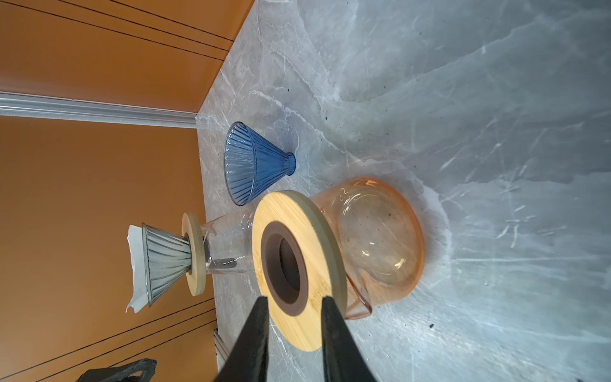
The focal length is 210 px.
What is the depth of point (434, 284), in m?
0.164
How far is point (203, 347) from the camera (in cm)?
74.9
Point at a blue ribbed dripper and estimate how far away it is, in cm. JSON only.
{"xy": [257, 163], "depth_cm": 23.2}
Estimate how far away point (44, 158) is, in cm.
58.4
